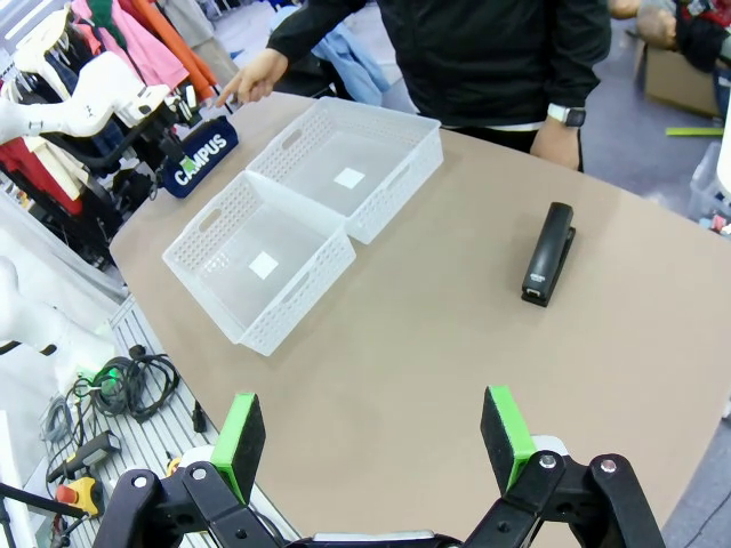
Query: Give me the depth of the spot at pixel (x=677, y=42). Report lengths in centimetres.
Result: 125.2 cm.
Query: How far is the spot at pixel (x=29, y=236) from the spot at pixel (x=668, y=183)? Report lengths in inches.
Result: 116.4 in.
